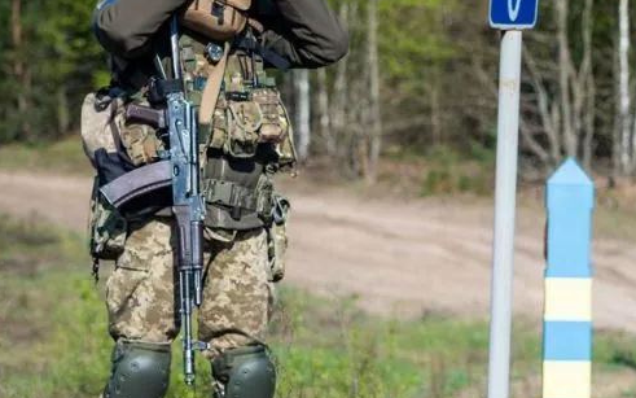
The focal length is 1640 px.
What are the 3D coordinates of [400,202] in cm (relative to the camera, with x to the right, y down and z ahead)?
(132, 6, 2610)

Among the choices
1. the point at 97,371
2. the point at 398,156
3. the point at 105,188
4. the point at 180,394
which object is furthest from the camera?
the point at 398,156

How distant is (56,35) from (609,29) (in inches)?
526

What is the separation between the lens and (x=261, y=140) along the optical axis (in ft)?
17.3

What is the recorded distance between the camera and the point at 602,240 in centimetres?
1968

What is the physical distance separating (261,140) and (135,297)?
639 millimetres

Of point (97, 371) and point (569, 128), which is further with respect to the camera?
point (569, 128)

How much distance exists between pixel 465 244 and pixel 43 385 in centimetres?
1053

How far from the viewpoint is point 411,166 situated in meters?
32.3

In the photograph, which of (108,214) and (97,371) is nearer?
(108,214)

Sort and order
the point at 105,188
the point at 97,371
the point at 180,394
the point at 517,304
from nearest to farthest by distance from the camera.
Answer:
the point at 105,188
the point at 180,394
the point at 97,371
the point at 517,304

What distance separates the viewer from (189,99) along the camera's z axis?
5.21 meters

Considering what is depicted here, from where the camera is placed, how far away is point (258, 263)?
209 inches

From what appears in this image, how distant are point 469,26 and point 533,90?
9.09 ft

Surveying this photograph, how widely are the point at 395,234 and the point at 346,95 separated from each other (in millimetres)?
11683

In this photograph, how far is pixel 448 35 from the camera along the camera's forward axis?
3326 cm

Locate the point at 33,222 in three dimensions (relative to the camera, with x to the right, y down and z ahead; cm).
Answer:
(-369, 30, 2133)

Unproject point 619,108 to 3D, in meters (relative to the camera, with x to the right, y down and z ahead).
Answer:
(5.36, -1.61, 28.95)

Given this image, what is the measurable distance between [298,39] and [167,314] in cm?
100

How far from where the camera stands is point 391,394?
8.11 m

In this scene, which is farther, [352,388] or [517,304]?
[517,304]

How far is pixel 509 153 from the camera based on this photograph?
19.5ft

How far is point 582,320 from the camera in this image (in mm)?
6744
